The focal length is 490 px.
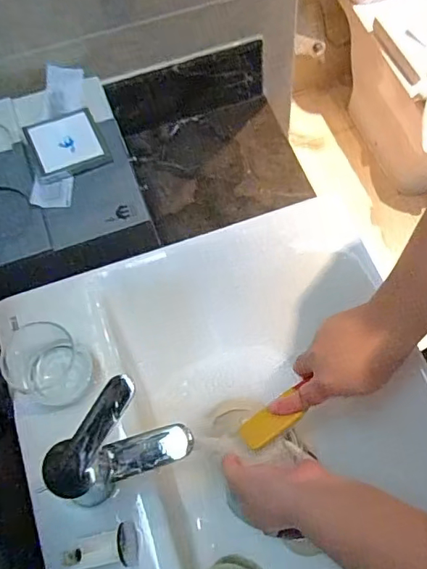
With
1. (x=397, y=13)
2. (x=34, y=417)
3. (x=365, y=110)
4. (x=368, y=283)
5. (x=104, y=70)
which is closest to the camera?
(x=34, y=417)

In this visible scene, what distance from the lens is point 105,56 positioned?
74.9 cm

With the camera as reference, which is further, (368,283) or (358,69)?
(358,69)

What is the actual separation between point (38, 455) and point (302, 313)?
335mm

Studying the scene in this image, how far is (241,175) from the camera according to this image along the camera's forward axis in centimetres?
82.1

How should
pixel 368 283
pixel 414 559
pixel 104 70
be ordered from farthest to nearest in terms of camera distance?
pixel 104 70 → pixel 368 283 → pixel 414 559

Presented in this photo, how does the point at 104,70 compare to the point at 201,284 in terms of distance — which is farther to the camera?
the point at 104,70

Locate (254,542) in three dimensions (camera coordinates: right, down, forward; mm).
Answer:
(46, 285, 512)

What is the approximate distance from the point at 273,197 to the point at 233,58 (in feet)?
0.746

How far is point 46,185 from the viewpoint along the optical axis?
645 mm

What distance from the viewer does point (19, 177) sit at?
651 millimetres

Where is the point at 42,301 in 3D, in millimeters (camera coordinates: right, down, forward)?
(-192, 23, 586)

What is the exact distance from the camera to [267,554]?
500mm

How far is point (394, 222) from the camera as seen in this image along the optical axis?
5.502 feet

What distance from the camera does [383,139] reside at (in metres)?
1.769

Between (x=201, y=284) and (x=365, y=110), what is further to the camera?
(x=365, y=110)

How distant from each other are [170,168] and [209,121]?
4.69 inches

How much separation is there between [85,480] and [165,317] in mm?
252

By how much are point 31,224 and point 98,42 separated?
0.289 m

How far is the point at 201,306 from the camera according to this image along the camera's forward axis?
2.036 feet

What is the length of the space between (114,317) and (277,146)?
1.402 ft

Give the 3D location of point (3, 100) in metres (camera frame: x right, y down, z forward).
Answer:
(-0.276, -0.243, 0.714)

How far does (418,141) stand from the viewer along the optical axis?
1.711 meters
